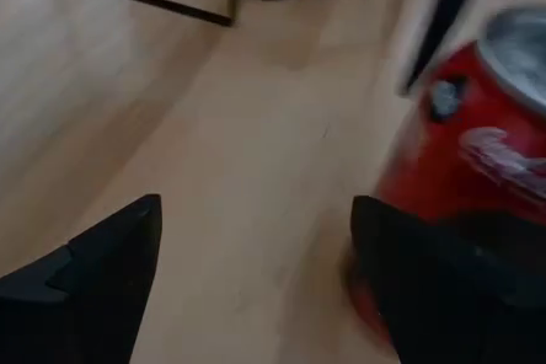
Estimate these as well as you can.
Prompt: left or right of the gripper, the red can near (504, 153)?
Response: right

